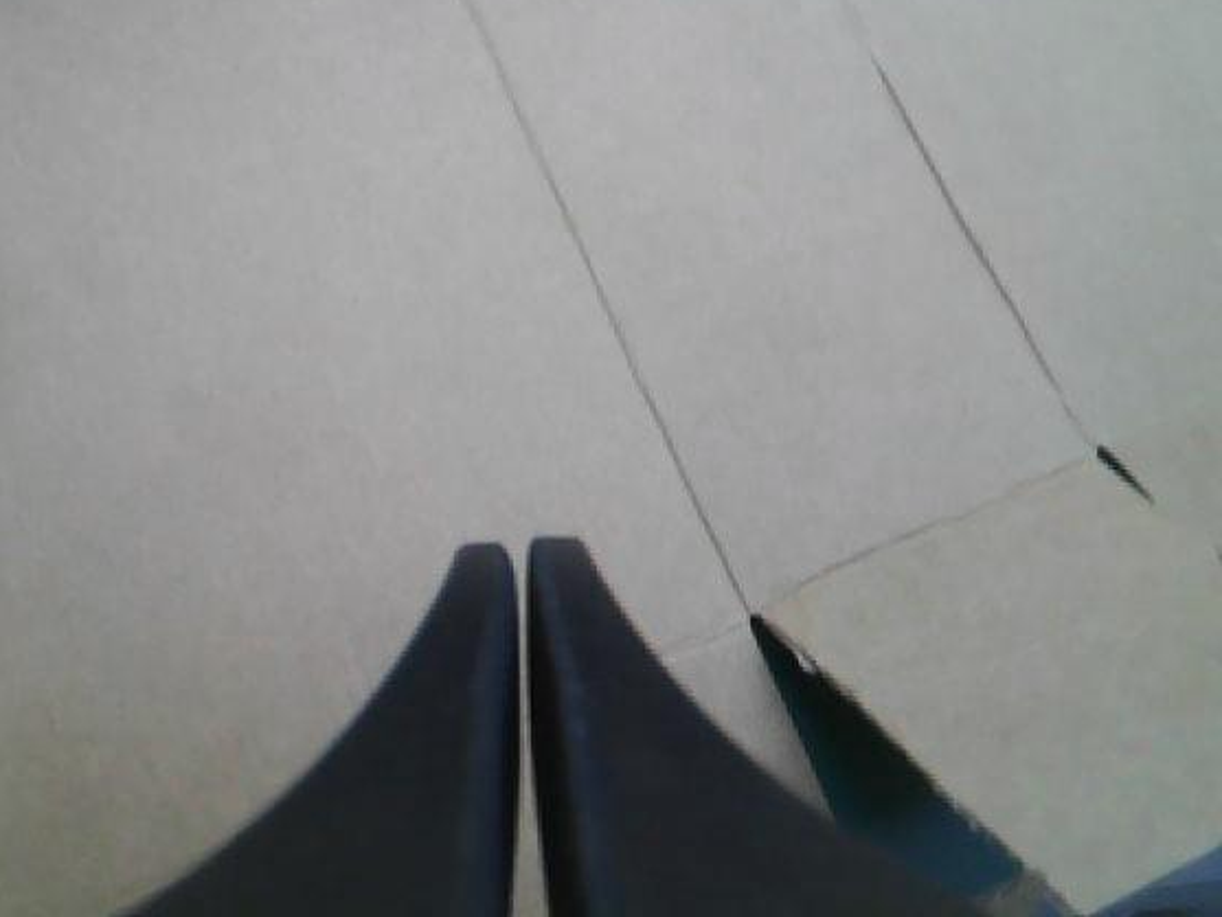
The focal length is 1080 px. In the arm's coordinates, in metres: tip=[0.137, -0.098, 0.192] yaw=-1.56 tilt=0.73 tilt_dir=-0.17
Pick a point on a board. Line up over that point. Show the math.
Board: at (255, 191)
Going straight down, the gripper lands at: (445, 673)
Gap right in the picture ≈ -0.042 m
Gap up in the picture ≈ 0.102 m
Picture right, in the arm's axes = (cos(yaw), sin(yaw)) = (cos(-1.56), sin(-1.56)) = (0.011, -1.000)
Picture up, in the arm's axes = (-sin(yaw), cos(yaw)) = (1.000, 0.011)
Move = gap right × picture right + gap up × picture up = -0.042 × (0.011, -1.000) + 0.102 × (1.000, 0.011) = (0.102, 0.043) m
Target = tip + move = (0.137, -0.098) + (0.102, 0.043) = (0.239, -0.055) m
Length of the move = √(0.102² + 0.043²) = 0.111 m
Lined up before the move (within 0.02 m)? 0.111 ≥ 0.02, so no
